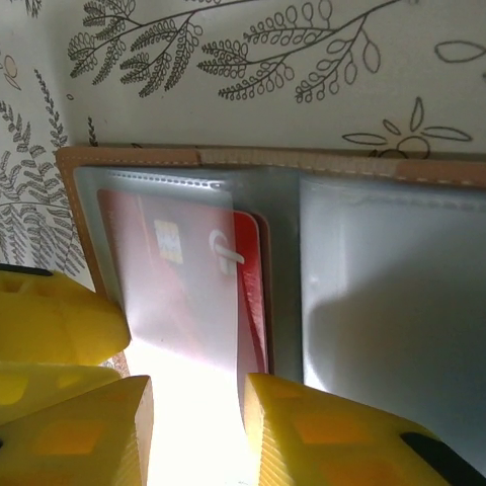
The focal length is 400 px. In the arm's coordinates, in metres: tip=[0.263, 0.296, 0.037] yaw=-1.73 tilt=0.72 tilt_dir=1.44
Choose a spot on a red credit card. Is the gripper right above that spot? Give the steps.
Red credit card: pixel (172, 278)
Where the gripper would land: (247, 348)
Error right in the picture ≈ -0.025 m
Error up in the picture ≈ 0.013 m
Picture right, in the arm's axes = (cos(yaw), sin(yaw)) = (cos(-1.73), sin(-1.73)) = (-0.159, -0.987)
Picture up, in the arm's axes = (-sin(yaw), cos(yaw)) = (0.987, -0.159)
Move = error right × picture right + error up × picture up = -0.025 × (-0.159, -0.987) + 0.013 × (0.987, -0.159) = (0.017, 0.023) m
Target = tip + move = (0.263, 0.296) + (0.017, 0.023) = (0.280, 0.319) m
Distance to move = √(0.017² + 0.023²) = 0.029 m
Lined up (within 0.02 m)? 0.029 ≥ 0.02, so no
